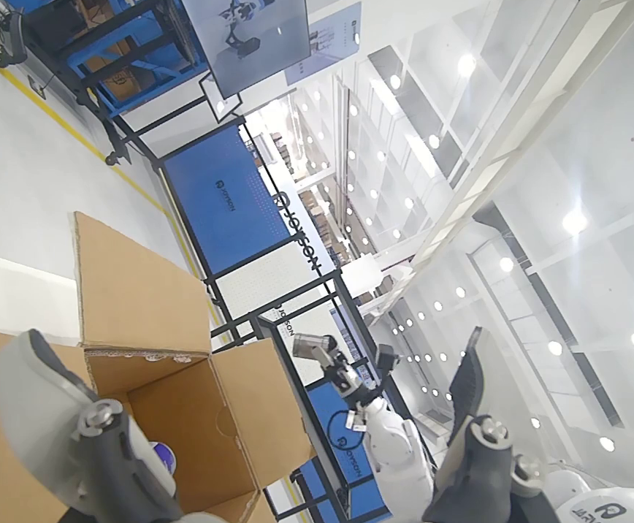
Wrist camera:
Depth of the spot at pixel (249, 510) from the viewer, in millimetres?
419

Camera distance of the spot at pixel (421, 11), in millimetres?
3855

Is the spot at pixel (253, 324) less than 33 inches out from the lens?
no

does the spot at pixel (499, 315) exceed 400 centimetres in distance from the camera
yes

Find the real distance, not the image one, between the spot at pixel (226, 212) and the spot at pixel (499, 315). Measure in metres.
5.019

